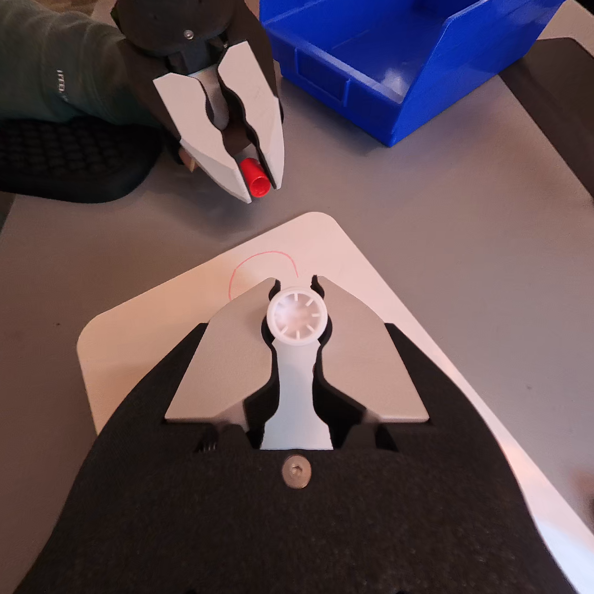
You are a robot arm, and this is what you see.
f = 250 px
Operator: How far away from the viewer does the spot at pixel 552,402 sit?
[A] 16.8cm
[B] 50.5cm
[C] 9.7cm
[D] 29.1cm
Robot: [A] 16.8cm
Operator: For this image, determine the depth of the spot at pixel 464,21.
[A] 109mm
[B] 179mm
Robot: [B] 179mm
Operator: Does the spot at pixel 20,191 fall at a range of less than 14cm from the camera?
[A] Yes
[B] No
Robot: [B] No
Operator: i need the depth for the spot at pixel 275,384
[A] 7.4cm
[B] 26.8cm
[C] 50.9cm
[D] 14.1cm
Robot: [A] 7.4cm
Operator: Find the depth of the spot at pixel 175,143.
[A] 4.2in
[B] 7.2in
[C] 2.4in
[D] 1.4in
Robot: [B] 7.2in
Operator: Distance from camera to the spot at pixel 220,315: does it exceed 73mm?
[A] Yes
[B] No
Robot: [A] Yes
